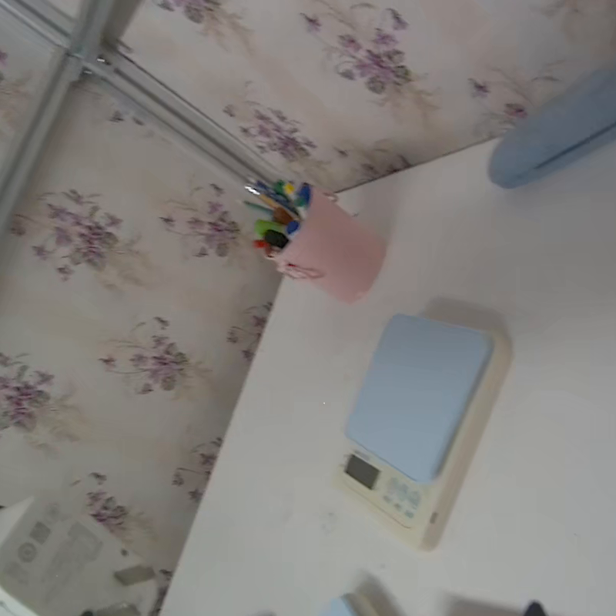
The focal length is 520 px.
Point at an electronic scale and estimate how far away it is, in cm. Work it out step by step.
Location: (435, 376)
Edges: (378, 520), (454, 325)
Apparent size = √((454 - 378)² + (520 - 325)²) = 209 px
True size ≈ 16.9 cm
Distance = focal length × true size / apparent size = 520 × 16.9 / 209 = 42.0 cm
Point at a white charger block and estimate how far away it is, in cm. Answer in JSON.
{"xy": [29, 568], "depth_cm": 15.3}
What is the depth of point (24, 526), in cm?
15.6
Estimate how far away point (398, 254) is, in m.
0.593
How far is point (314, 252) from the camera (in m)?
0.580
